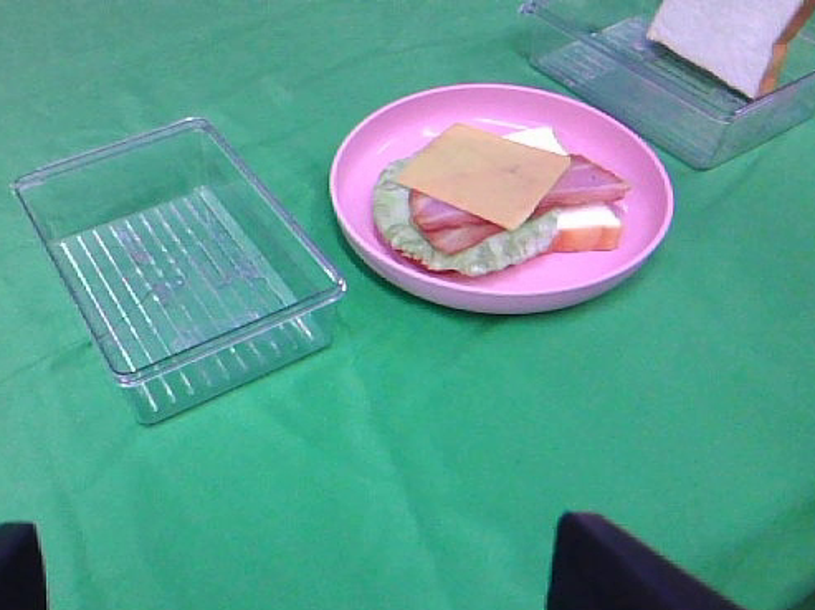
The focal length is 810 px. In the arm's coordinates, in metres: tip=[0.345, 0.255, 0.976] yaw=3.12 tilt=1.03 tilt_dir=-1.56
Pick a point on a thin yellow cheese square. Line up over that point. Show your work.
Thin yellow cheese square: at (471, 169)
Spot straight below the gripper: below the picture
Gap right in the picture ≈ 0.103 m
Gap up in the picture ≈ 0.349 m
Picture right, in the arm's axes = (cos(yaw), sin(yaw)) = (cos(3.12), sin(3.12)) = (-1.000, 0.022)
Picture up, in the arm's axes = (-sin(yaw), cos(yaw)) = (-0.022, -1.000)
Move = gap right * picture right + gap up * picture up = 0.103 * (-1.000, 0.022) + 0.349 * (-0.022, -1.000) = (-0.111, -0.347) m
Target = tip + move = (0.345, 0.255) + (-0.111, -0.347) = (0.234, -0.092) m
Length of the move = sqrt((-0.111)^2 + (-0.347)^2) = 0.364 m
Lined up already (within 0.02 m)? 0.364 >= 0.02, so no
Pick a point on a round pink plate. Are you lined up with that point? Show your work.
Round pink plate: at (549, 281)
Spot straight below the gripper: below the picture
Gap right in the picture ≈ 0.148 m
Gap up in the picture ≈ 0.291 m
Picture right, in the arm's axes = (cos(yaw), sin(yaw)) = (cos(3.12), sin(3.12)) = (-1.000, 0.022)
Picture up, in the arm's axes = (-sin(yaw), cos(yaw)) = (-0.022, -1.000)
Move = gap right * picture right + gap up * picture up = 0.148 * (-1.000, 0.022) + 0.291 * (-0.022, -1.000) = (-0.154, -0.288) m
Target = tip + move = (0.345, 0.255) + (-0.154, -0.288) = (0.191, -0.033) m
Length of the move = sqrt((-0.154)^2 + (-0.288)^2) = 0.327 m
Lined up (within 0.02 m)? 0.327 >= 0.02, so no
